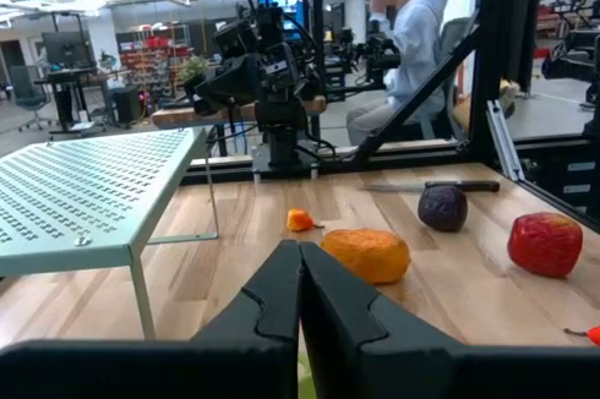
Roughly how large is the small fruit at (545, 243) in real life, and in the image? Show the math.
Physical size ≈ 6.2 cm
Opposite edges: (537, 273), (554, 212)
Apparent size = √((554 − 537)² + (273 − 212)²) = 63 px
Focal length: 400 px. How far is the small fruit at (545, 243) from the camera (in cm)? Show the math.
Distance = focal length × physical size / apparent size = 400 × 6.2 / 63 = 39.4 cm
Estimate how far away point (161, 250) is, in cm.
53.6
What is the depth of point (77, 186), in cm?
32.6
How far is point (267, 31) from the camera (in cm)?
59.9
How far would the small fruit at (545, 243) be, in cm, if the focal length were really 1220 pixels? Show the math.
Distance = focal length × physical size / apparent size = 1220 × 6.2 / 63 = 120.1 cm
